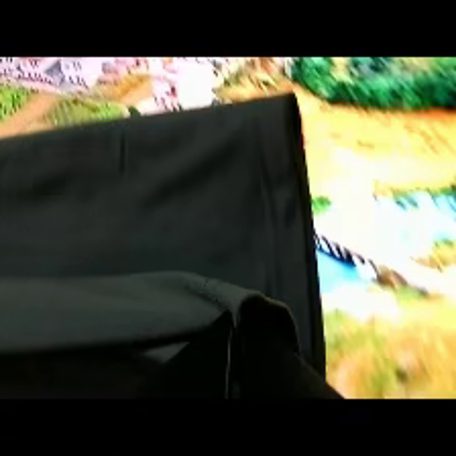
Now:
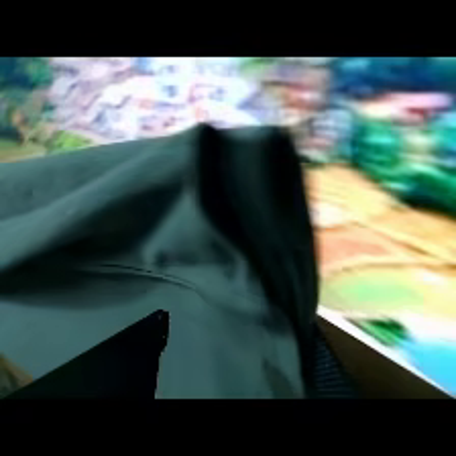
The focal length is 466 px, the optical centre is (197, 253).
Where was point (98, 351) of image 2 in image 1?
on the gripper
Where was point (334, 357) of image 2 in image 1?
on the gripper
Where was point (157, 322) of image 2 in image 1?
on the gripper
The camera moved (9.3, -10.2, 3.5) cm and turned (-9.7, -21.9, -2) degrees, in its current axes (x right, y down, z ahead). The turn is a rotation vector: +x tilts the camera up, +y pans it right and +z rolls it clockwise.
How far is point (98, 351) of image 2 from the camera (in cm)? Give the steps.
Match in image 1: it moves with the camera, so can't triangulate
Depth: about 12.7 cm
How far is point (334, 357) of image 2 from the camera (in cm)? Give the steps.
Match in image 1: it moves with the camera, so can't triangulate
Depth: about 13.5 cm
